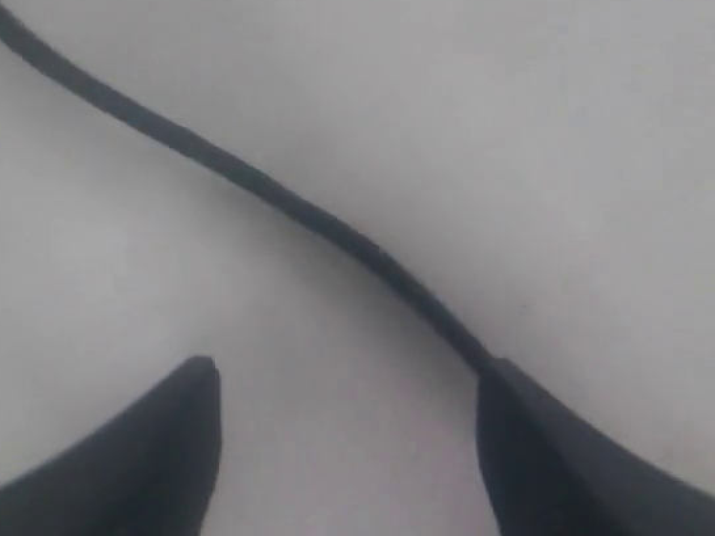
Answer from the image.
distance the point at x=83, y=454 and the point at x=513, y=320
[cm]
13.1
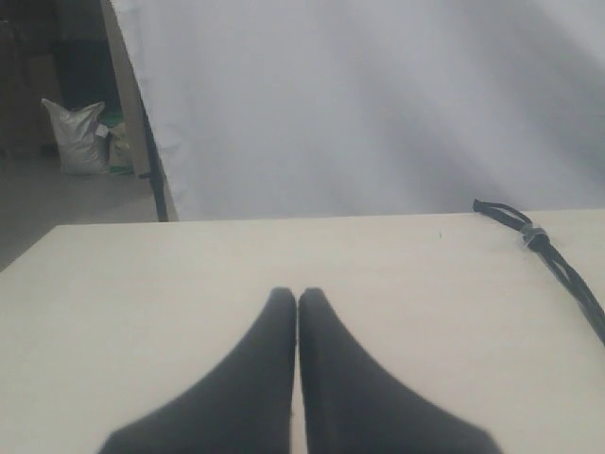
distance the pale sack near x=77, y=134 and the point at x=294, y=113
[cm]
228.5
